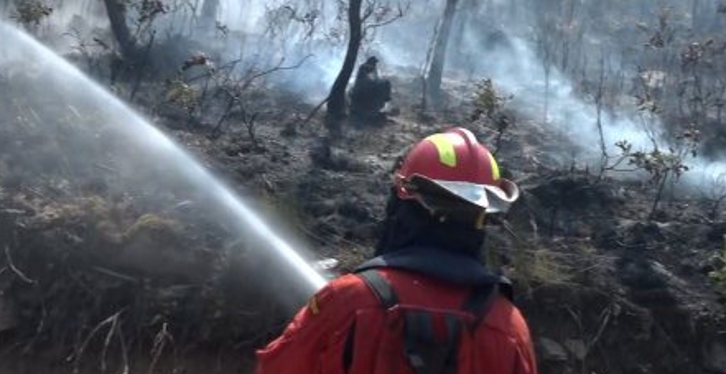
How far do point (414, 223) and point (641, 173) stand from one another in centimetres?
663

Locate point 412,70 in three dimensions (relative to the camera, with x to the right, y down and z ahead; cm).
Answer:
(85, -201, 1509)

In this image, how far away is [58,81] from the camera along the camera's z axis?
800 centimetres

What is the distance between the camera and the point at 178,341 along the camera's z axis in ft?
16.2

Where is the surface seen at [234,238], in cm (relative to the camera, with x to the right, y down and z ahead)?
(-79, 32, 544)

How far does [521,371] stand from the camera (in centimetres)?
234

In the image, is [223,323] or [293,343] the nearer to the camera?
[293,343]

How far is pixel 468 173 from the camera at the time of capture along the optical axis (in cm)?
236

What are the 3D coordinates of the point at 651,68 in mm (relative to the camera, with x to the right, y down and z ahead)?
(4711, -1938, 14206)

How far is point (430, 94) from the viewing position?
12047 millimetres

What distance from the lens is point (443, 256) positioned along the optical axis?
7.56ft

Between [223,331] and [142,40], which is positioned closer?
[223,331]

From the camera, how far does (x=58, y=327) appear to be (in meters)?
4.97

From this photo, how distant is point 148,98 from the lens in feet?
28.9

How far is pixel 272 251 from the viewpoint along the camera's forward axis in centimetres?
532

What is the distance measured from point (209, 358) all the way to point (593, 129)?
7246 millimetres

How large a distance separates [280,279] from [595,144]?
19.9 feet

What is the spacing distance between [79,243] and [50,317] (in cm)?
51

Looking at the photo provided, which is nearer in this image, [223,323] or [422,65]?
[223,323]

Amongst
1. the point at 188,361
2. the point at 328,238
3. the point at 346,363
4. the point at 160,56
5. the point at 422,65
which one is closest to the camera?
the point at 346,363

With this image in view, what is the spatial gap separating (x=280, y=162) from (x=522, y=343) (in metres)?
5.07

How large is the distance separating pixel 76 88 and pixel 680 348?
565cm

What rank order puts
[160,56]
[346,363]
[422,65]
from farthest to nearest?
[422,65] > [160,56] > [346,363]
